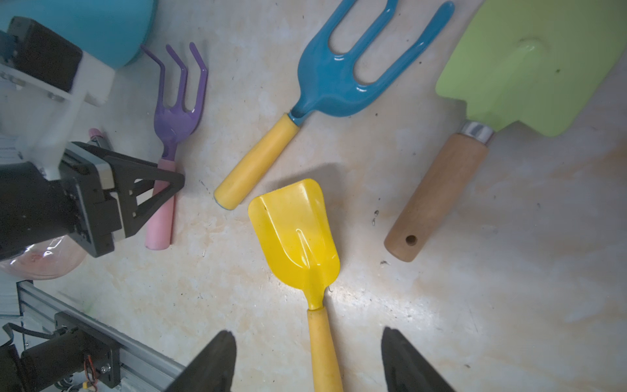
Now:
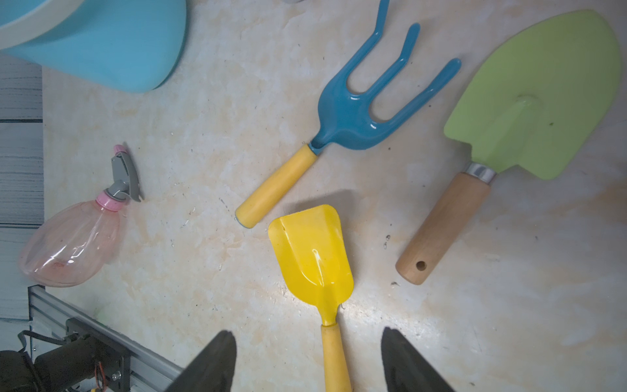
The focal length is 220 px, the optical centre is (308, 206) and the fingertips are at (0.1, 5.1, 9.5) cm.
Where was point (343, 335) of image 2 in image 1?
[331, 319]
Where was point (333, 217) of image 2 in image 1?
[316, 192]
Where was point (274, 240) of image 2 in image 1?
[255, 221]
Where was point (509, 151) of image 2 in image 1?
[510, 105]
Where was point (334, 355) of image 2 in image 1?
[321, 340]
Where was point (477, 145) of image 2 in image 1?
[473, 101]
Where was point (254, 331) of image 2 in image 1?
[241, 318]
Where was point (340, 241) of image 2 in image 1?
[324, 219]
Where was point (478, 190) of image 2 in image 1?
[474, 152]
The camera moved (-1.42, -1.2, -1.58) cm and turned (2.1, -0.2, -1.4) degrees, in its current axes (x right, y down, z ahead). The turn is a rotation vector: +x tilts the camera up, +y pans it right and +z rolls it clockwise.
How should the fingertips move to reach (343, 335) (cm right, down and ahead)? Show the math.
In image 1: (331, 319)
Lens distortion: small
Without the rotation = (331, 319) rotated by (-2.1, 0.2, 1.4) degrees = (329, 330)
Parallax in x = 329 − 343 = -14 px
Pixels from centre = 329 − 308 = 21 px
Depth = (focal length × move right − pixels from centre × move ahead) ÷ parallax = (220 × (-1.42) − 21 × (-1.58)) ÷ (-14) = (-312.4 − (-33.18)) ÷ (-14) = -279.22 ÷ (-14) = 19.9 cm
Right of the camera ≈ 3.1 cm
Down from the camera ≈ 10.8 cm
Offset = (right, down, depth) − fingertips = (3.1, 10.8, 19.9) − (0.1, 5.1, 9.5) = (3.0, 5.7, 10.4) cm
Would closing now pinch that exact spot? no
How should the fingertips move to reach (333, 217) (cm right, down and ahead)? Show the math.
In image 1: (316, 192)
Lens distortion: small, but non-square pixels can throw off triangulation
Estimated depth ≈ 18.3 cm
Right of the camera = (x − centre x) × depth ÷ focal length = (333 − 308) × 18.3 ÷ 220 = 2.1 cm
Down from the camera = (y − centre y) × depth ÷ focal length = (217 − 206) × 18.3 ÷ 220 = 0.9 cm
Offset = (right, down, depth) − fingertips = (2.1, 0.9, 18.3) − (0.1, 5.1, 9.5) = (2.0, -4.2, 8.8) cm
Would closing now pinch that exact spot? no
